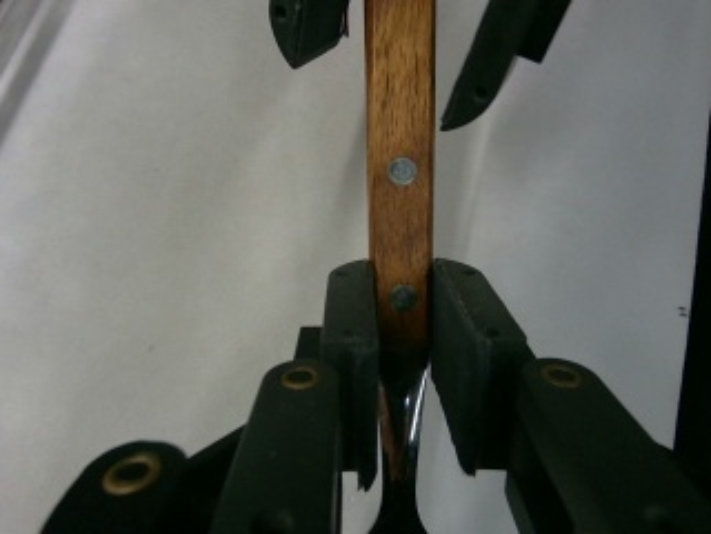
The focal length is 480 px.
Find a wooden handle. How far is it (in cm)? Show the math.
Location: (405, 132)
Opposite edges: (369, 173), (432, 173)
Size in pixels = 432 - 369 = 63 px
True size: about 1.2 cm
Depth = focal length * true size / size in pixels = 480 * 1.2 / 63 = 9.1 cm
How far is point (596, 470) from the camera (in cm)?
5.0
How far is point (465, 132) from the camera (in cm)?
15.2
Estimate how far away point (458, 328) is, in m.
0.076
